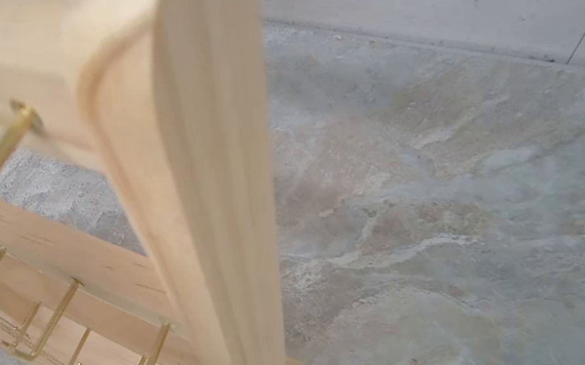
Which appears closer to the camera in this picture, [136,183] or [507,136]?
[136,183]

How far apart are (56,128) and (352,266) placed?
0.297 meters

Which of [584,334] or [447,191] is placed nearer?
[584,334]

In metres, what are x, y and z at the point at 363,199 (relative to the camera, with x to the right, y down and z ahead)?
(0.049, 0.015, 0.376)

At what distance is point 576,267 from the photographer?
0.343m

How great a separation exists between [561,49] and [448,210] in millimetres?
155

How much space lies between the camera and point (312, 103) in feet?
1.431

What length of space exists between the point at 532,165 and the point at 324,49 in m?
0.195

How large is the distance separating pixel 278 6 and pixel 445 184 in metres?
0.241

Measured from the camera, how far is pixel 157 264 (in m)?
0.078

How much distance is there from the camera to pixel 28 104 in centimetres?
6.2

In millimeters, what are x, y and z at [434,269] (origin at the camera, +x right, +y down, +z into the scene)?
(91, 59, 342)

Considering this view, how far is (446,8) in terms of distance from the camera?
43.9cm

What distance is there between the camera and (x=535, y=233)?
357 millimetres

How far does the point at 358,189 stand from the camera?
15.01 inches

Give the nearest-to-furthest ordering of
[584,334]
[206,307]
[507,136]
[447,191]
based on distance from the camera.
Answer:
[206,307] → [584,334] → [447,191] → [507,136]

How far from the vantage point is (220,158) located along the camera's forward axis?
0.225 ft

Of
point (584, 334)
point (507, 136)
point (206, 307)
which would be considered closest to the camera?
point (206, 307)

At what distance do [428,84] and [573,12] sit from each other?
92 millimetres

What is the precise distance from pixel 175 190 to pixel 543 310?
1.058 feet

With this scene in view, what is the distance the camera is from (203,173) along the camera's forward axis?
65mm

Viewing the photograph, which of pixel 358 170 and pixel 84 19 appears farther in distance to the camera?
pixel 358 170

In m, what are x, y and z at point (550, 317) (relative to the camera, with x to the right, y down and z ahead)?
(0.151, 0.082, 0.324)
